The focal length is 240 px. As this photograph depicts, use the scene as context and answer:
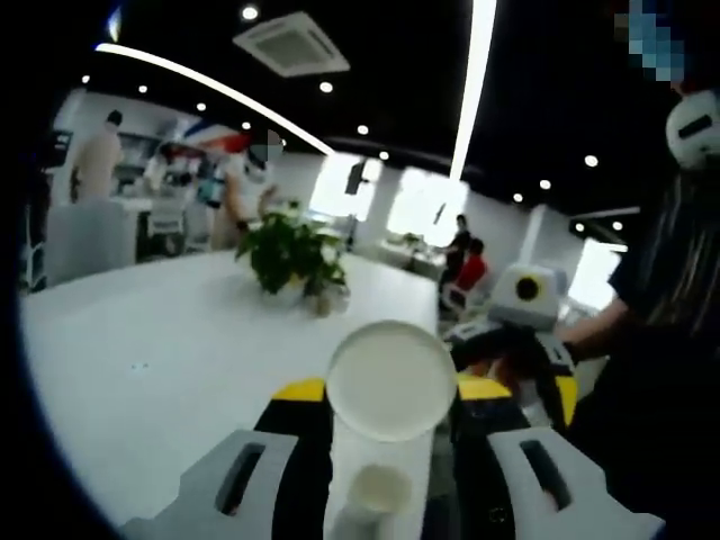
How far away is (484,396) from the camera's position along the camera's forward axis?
7.9 cm

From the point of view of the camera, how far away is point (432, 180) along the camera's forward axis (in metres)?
5.196

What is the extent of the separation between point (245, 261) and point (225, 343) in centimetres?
71.8

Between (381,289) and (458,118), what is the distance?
328.2 cm

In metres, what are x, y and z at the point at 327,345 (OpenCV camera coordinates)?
(-0.161, 0.200, 0.656)

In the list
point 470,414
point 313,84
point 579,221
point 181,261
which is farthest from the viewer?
point 579,221

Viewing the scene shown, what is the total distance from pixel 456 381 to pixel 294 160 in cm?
690.7

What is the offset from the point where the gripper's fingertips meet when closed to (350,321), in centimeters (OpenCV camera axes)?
(-12.0, 11.2, 73.1)

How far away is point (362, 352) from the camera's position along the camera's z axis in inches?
3.70

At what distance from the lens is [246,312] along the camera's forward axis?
0.663m

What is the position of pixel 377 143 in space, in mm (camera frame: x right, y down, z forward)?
(-145, -2865, 4610)

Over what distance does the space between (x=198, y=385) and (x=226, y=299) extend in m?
0.410

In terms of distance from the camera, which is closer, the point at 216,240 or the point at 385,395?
the point at 385,395

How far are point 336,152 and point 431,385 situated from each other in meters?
6.395

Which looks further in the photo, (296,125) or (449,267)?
(296,125)

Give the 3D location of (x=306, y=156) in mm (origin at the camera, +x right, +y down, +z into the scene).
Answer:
(-2079, -3199, 5619)

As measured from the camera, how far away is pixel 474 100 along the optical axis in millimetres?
1807

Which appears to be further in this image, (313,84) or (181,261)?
(313,84)

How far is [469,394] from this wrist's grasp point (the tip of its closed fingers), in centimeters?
5.6

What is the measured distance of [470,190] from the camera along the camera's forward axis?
16.579 feet

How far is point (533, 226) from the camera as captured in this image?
4.436m

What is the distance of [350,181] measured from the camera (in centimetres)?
220.4

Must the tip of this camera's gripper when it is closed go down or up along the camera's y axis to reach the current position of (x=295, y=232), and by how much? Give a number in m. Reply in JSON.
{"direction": "up", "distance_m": 0.198}

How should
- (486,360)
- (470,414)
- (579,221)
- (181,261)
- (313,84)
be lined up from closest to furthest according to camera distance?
1. (470,414)
2. (486,360)
3. (181,261)
4. (313,84)
5. (579,221)

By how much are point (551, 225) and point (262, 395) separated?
17.966 feet

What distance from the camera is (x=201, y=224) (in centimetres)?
179.8

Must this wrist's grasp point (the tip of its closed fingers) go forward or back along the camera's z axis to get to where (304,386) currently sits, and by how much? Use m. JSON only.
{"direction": "back", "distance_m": 0.027}
